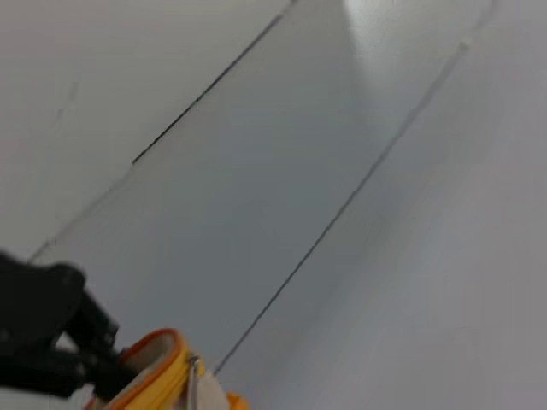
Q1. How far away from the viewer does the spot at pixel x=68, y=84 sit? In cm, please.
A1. The distance from the camera to the spot at pixel x=68, y=84 is 79.3cm.

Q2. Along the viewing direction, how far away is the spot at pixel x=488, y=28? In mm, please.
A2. The spot at pixel x=488, y=28 sits 876mm from the camera.

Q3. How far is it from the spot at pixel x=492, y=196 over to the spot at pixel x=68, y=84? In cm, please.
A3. Between the spot at pixel x=492, y=196 and the spot at pixel x=68, y=84, the distance is 63.1cm.

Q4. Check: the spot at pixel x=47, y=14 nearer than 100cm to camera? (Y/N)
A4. Y

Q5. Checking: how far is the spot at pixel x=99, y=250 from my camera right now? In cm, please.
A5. The z-distance from the camera to the spot at pixel x=99, y=250 is 81.1cm.

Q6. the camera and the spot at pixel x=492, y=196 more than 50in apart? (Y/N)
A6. N

